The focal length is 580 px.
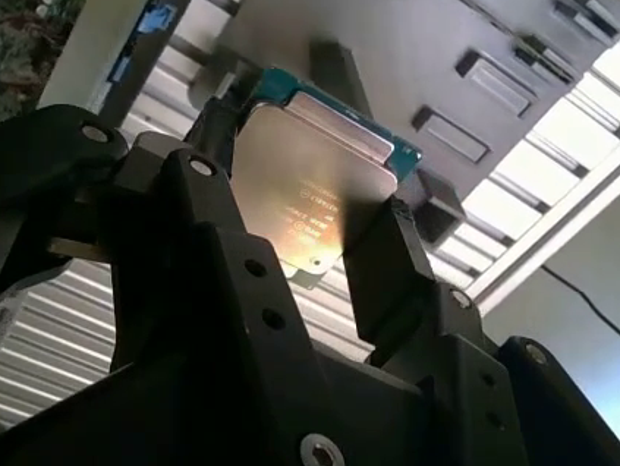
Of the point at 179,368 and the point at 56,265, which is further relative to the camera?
the point at 56,265

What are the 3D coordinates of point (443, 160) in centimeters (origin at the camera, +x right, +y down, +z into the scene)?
(9.7, -5.3, 42.6)

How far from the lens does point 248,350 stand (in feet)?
0.23

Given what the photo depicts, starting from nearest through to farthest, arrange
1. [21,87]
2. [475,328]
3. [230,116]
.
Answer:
[475,328] → [230,116] → [21,87]

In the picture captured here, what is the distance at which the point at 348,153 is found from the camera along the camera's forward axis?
13.8 cm

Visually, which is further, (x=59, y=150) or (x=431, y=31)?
(x=431, y=31)

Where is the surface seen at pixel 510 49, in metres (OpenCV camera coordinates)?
(0.132, -0.122, 0.380)

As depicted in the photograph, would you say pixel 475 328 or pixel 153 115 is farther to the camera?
pixel 153 115

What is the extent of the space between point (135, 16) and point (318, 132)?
0.10 meters

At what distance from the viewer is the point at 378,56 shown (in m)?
0.38

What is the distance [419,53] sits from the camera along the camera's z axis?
0.38 m

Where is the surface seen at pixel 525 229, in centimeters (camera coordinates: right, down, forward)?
(17.5, -0.4, 47.9)

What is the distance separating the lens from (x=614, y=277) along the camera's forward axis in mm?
1666

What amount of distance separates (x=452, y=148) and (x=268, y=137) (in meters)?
0.30

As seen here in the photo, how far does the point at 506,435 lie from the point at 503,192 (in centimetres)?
39.7

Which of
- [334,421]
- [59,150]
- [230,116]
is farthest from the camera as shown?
[230,116]

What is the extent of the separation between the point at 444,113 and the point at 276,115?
0.30 meters

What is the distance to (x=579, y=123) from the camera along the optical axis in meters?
0.42

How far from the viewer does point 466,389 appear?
89 millimetres

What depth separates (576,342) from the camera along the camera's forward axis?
1.82 meters

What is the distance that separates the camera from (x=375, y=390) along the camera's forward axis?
0.287 feet

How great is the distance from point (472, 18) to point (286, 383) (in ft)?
1.15

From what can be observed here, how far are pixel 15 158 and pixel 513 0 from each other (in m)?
0.35
